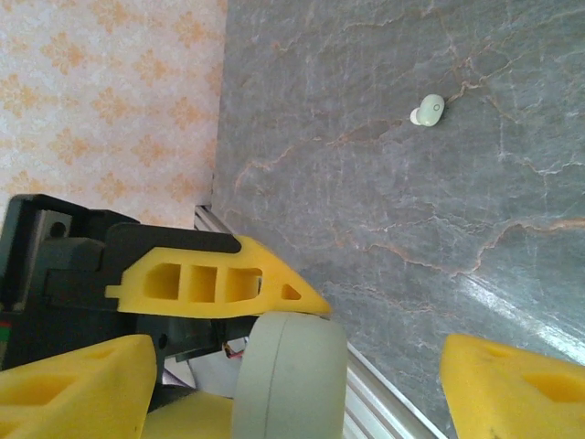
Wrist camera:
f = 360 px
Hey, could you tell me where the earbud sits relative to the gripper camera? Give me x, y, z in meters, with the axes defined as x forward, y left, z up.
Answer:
0.243, -0.091, 0.073
